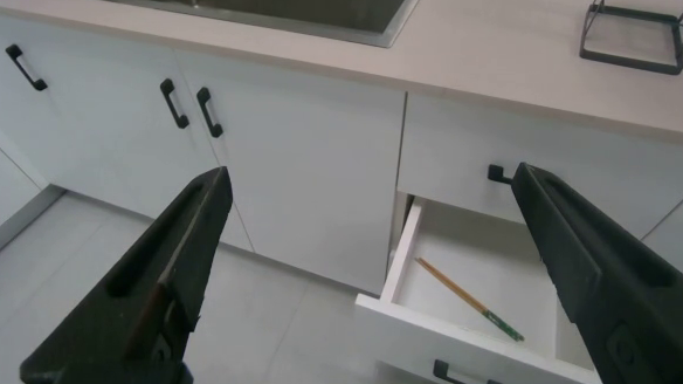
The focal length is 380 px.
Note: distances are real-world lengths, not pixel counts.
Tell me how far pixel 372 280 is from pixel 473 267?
0.269 metres

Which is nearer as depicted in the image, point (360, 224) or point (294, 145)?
point (294, 145)

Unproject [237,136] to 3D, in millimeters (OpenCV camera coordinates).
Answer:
(-192, -103, 716)

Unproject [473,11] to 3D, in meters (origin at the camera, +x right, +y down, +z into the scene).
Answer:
(0.212, -0.294, 0.631)

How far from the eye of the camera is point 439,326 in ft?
1.739

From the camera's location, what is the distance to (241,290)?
111.8cm

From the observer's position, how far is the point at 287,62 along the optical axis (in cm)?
53.6

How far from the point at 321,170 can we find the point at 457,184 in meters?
0.240

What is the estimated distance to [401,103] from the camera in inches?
20.93

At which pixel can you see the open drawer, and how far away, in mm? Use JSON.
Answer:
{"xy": [400, 278], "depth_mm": 645}

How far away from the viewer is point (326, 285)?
1.122 meters

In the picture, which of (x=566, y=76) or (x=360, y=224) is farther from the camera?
(x=360, y=224)

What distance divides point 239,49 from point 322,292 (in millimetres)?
745

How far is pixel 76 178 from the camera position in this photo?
113.7 centimetres

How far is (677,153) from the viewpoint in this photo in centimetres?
44.4

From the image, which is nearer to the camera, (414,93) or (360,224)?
(414,93)

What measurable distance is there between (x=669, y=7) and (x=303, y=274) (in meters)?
0.978

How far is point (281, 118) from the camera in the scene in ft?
2.099
